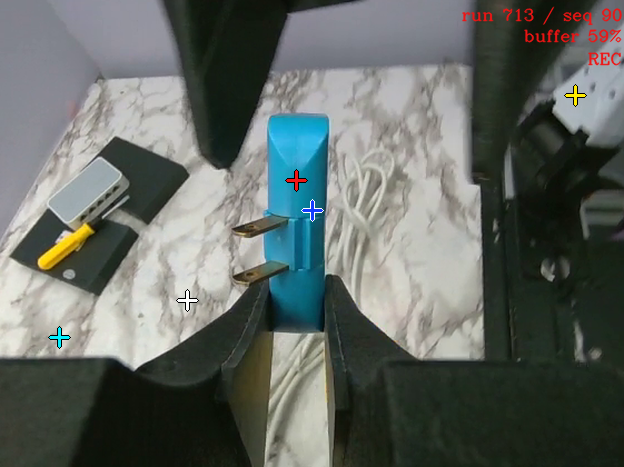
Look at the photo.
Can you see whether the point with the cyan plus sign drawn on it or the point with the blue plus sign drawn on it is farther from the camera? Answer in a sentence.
The point with the cyan plus sign drawn on it is farther.
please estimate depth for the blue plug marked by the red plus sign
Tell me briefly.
Estimated at 111mm.
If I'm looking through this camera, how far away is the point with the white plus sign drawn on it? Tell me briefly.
561mm from the camera.
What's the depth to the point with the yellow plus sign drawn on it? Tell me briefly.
Approximately 393mm.
